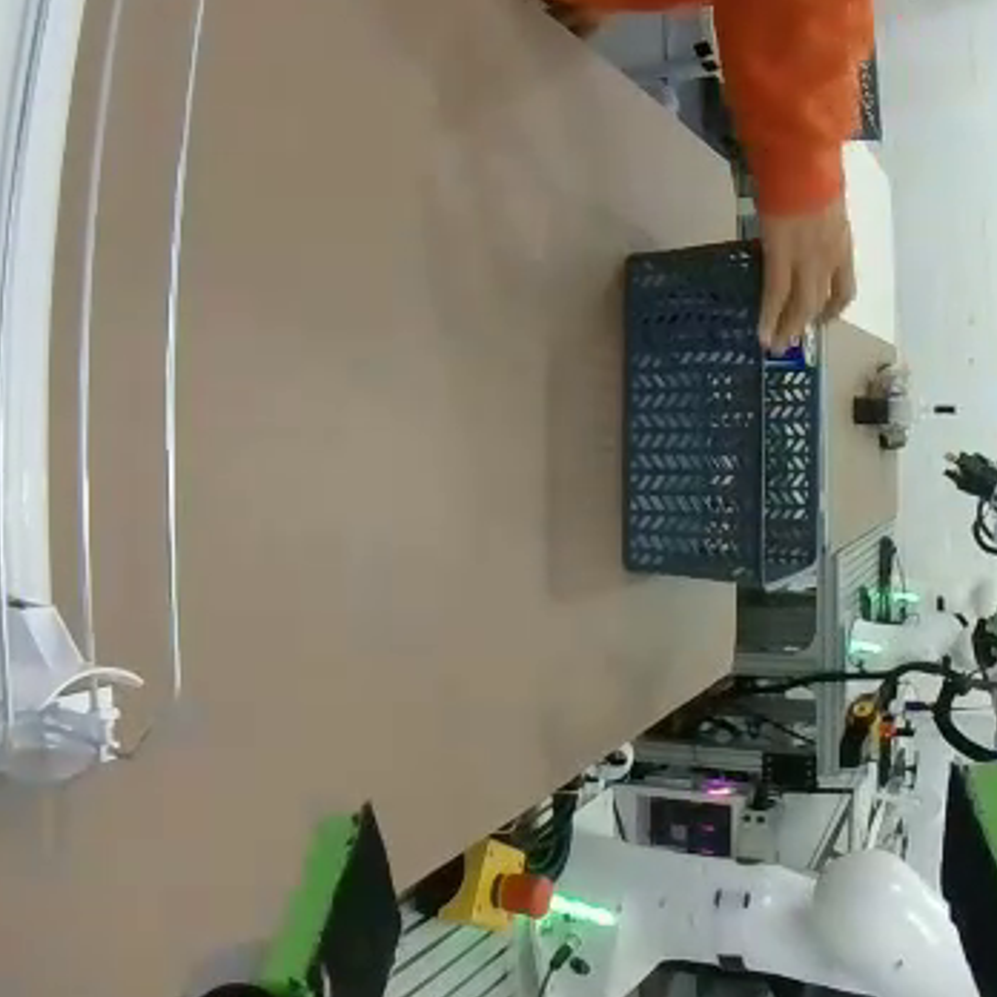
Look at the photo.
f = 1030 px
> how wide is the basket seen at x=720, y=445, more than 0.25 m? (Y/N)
N
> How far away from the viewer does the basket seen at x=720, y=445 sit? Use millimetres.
832 mm
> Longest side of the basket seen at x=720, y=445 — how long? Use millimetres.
274 mm
